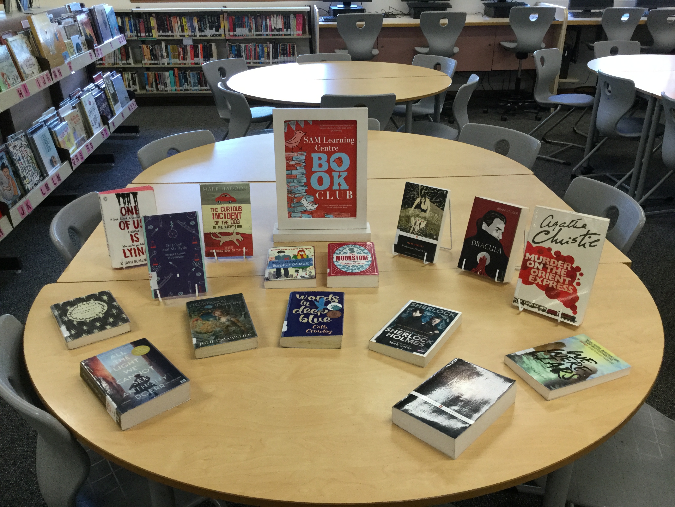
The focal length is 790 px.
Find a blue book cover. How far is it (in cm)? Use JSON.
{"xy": [175, 255], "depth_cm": 160.1}
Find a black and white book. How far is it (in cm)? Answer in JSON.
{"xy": [455, 406], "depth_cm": 128.7}
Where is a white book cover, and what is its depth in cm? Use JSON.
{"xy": [560, 263], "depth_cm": 151.1}
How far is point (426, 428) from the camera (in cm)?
126.2
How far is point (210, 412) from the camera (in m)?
1.334
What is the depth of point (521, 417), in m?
1.317
